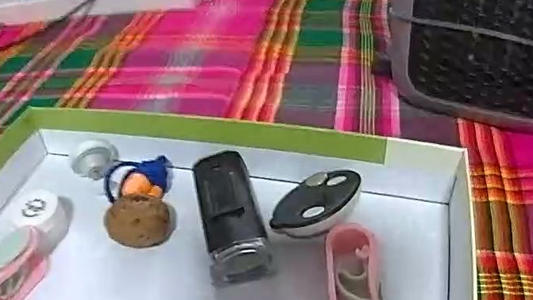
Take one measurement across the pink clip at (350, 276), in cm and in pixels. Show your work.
Real span ≈ 2.0 cm
Edges: (328, 279), (379, 273)
Apparent span = √((379 - 328)² + (279 - 273)²) = 51 px
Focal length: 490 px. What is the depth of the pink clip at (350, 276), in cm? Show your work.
Depth = focal length × real span / apparent span = 490 × 2.0 / 51 = 19.2 cm
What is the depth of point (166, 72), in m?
0.342
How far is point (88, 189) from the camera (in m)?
0.257
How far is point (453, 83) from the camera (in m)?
0.261
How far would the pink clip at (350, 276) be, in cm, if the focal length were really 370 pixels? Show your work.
Depth = focal length × real span / apparent span = 370 × 2.0 / 51 = 14.5 cm
